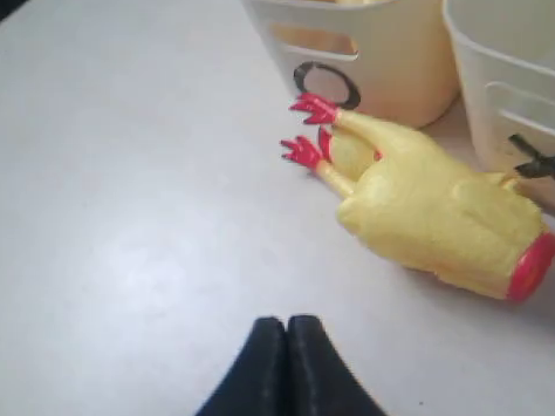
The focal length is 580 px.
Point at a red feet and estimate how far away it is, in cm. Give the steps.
Pixel: (323, 111)
Opposite edges: (308, 123), (320, 97)
Apparent size = √((320 − 308)² + (123 − 97)²) = 29 px
Real size ≈ 2.3 cm
Depth = focal length × real size / apparent size = 580 × 2.3 / 29 = 46.0 cm
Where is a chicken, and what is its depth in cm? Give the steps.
Pixel: (453, 222)
Opposite edges: (386, 257), (440, 147)
Apparent size = √((440 − 386)² + (257 − 147)²) = 123 px
Real size ≈ 7.8 cm
Depth = focal length × real size / apparent size = 580 × 7.8 / 123 = 36.8 cm
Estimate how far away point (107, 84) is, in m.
0.665
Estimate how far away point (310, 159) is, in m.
0.474
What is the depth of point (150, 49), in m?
0.677
